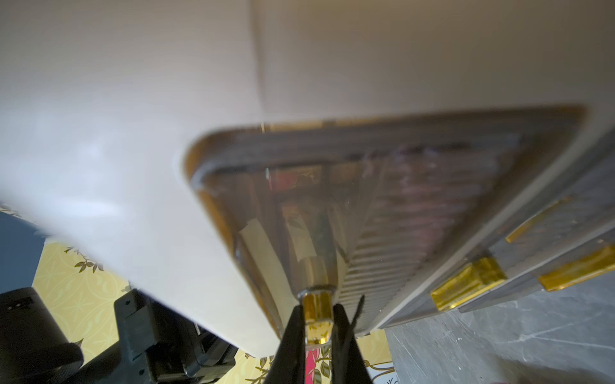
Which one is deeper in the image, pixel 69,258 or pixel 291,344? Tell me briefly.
Of pixel 291,344 and pixel 69,258, the camera is farther from pixel 69,258.
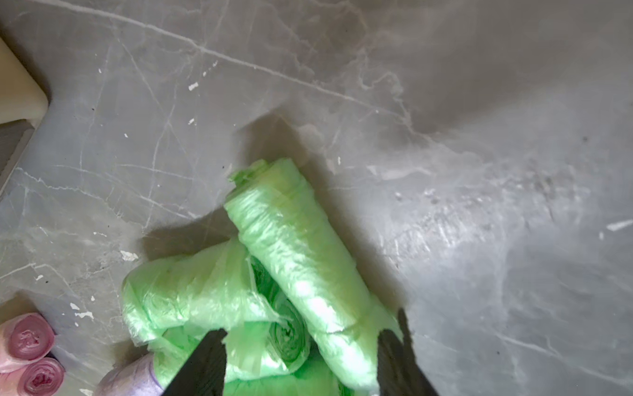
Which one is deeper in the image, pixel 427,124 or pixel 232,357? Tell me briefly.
Of pixel 232,357 and pixel 427,124, the camera is farther from pixel 232,357.
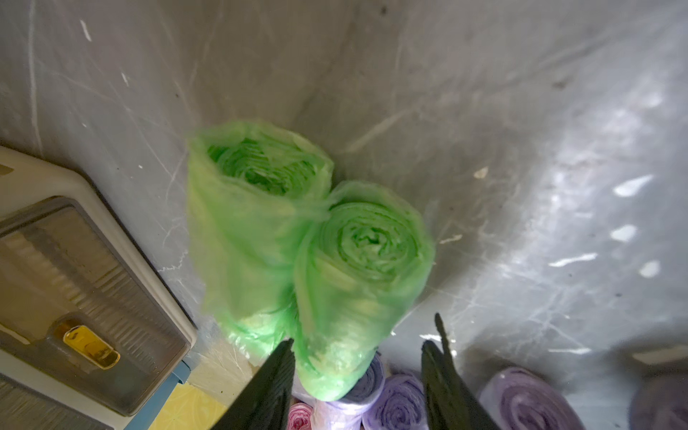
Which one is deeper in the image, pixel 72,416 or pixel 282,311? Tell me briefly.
Of pixel 282,311 and pixel 72,416, the camera is farther from pixel 72,416.
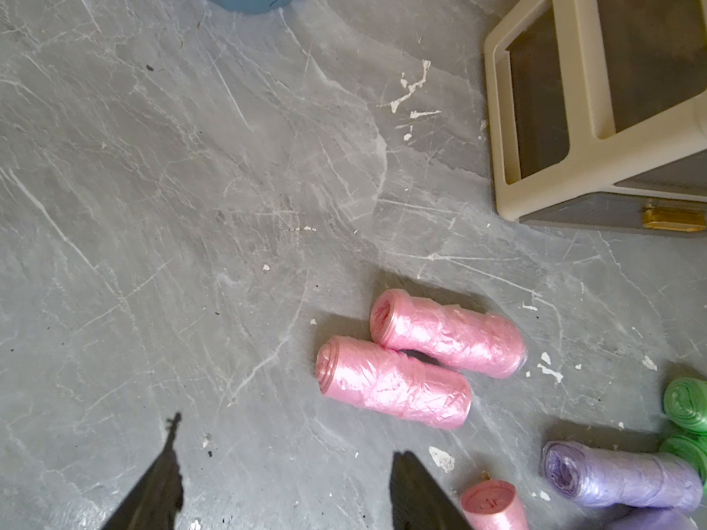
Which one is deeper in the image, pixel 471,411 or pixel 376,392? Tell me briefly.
Of pixel 376,392 and pixel 471,411, the camera is farther from pixel 471,411.
